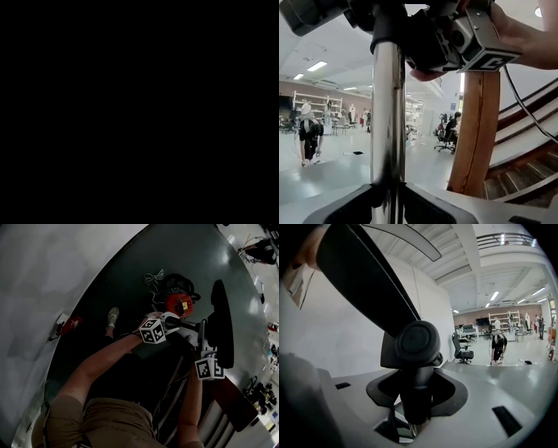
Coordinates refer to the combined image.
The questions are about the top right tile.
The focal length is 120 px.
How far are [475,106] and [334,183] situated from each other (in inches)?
62.46

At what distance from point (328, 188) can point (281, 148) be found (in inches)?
104.36

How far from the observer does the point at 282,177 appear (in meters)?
0.754

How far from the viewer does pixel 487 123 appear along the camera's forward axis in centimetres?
50.6

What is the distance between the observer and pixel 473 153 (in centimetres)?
51.2

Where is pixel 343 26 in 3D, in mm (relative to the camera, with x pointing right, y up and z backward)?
(-1212, 1556, -1661)

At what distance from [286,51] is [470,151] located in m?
4.627

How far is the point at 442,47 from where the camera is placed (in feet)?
0.523

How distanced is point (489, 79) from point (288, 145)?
14.173ft

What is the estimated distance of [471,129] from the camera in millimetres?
525

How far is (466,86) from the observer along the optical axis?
54.8 centimetres

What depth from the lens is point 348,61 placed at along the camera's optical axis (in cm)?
343.6

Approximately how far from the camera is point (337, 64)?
345.3cm

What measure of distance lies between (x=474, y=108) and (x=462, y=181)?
330 millimetres

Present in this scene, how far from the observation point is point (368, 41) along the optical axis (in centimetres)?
236.5

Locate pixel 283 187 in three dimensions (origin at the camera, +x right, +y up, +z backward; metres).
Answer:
(-1.363, -0.786, -0.624)

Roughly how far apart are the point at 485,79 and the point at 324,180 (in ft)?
5.882

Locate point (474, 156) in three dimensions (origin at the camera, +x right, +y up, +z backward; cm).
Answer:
(24.8, -18.5, -50.7)
